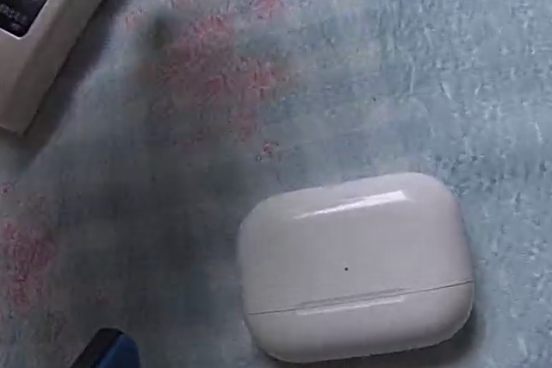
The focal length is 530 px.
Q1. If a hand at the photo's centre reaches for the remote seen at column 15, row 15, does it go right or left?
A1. left

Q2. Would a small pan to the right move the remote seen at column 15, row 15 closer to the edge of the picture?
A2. yes

